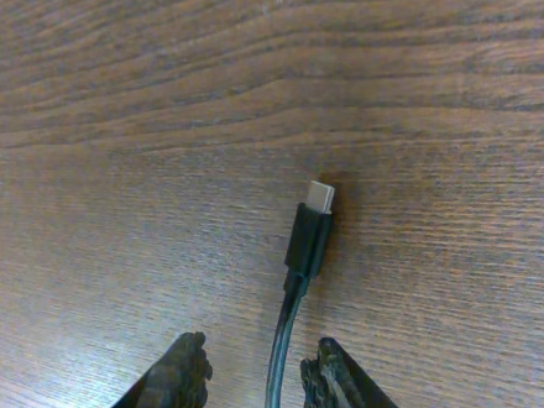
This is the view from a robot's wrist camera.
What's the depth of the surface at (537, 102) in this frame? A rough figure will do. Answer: The camera is 0.09 meters from the surface at (537, 102).
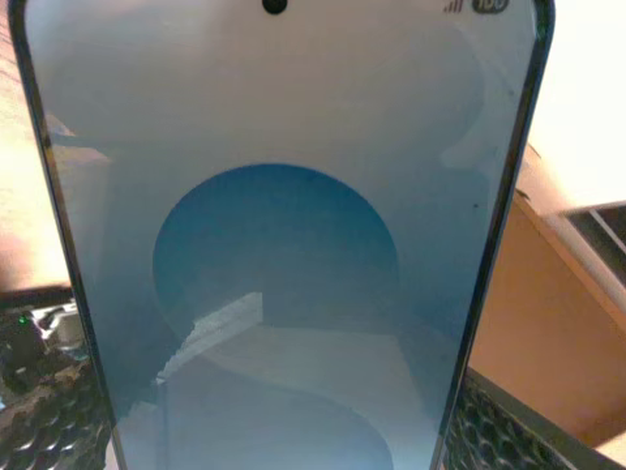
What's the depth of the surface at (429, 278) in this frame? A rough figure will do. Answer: The camera is 0.08 meters from the surface at (429, 278).
